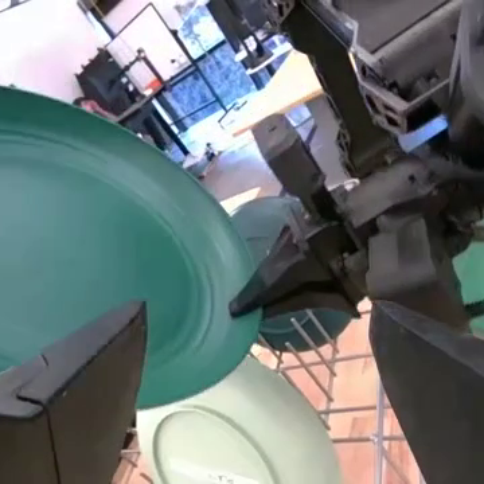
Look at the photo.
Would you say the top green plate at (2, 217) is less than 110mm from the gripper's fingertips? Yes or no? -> no
